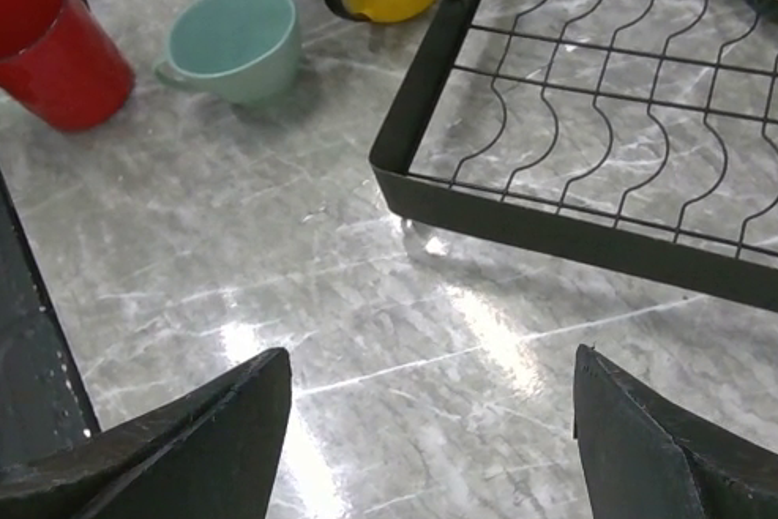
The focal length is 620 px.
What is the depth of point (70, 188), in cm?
47.2
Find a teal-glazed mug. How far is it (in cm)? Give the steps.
Position in the image: (234, 46)
Edge pixels: (176, 23), (298, 56)
Apparent size = √((298 - 176)² + (56 - 23)²) = 126 px
Actual size ≈ 9.4 cm
Distance = focal length · actual size / apparent size = 620 · 9.4 / 126 = 46.3 cm
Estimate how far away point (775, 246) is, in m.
0.369
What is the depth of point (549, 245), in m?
0.365
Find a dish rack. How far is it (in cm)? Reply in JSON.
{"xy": [608, 108], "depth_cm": 42.8}
